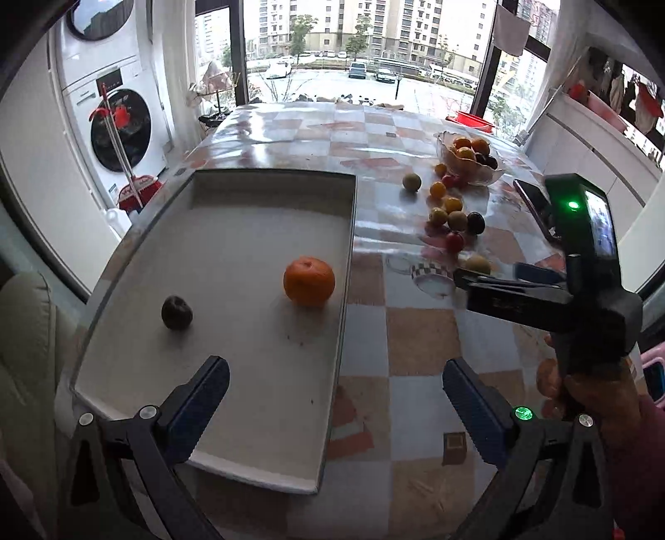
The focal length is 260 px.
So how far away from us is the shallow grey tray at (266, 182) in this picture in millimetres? 274 mm
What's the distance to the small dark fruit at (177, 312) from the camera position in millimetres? 168 mm
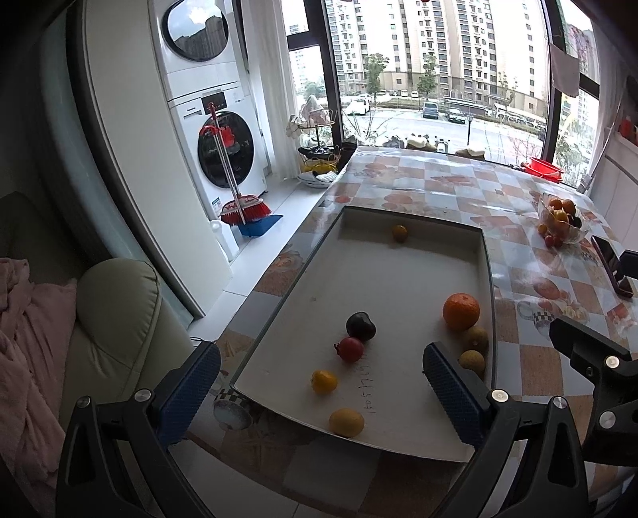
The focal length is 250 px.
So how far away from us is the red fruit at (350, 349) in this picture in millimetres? 200 mm
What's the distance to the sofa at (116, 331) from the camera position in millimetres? 375 mm
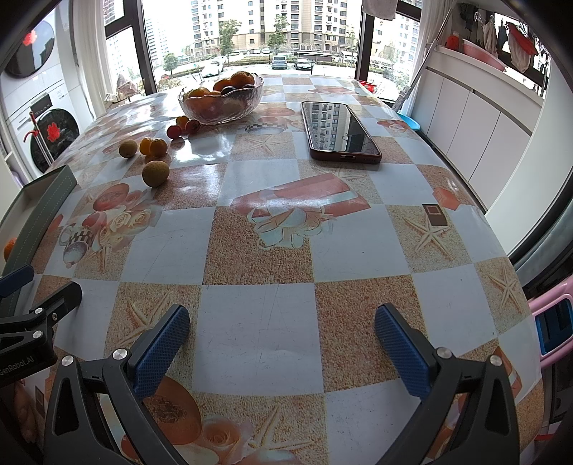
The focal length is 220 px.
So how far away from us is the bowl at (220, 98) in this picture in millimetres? 206 mm
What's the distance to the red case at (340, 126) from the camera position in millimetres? 219 mm
